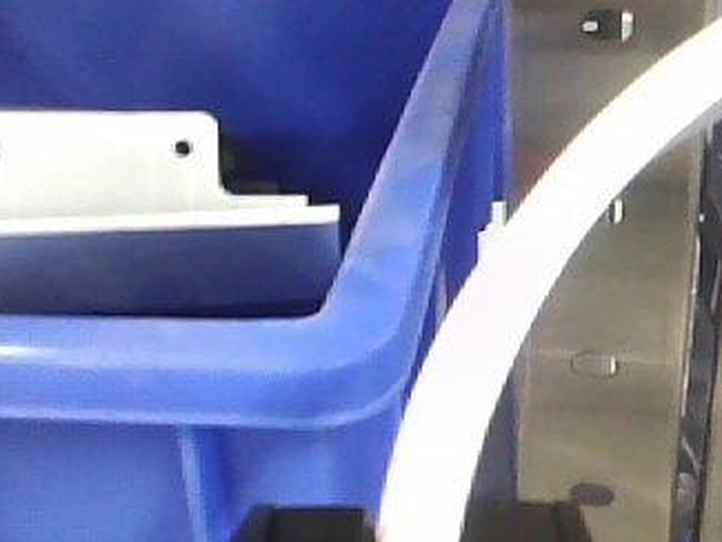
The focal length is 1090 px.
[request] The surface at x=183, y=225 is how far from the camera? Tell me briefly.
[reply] 231 mm from the camera.
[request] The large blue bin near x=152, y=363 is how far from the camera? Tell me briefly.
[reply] 215 mm from the camera.
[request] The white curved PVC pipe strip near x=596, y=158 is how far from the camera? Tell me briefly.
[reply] 126 mm from the camera.
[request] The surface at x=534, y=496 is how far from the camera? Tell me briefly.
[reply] 351 mm from the camera.
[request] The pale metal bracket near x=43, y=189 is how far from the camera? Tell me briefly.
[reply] 239 mm from the camera.
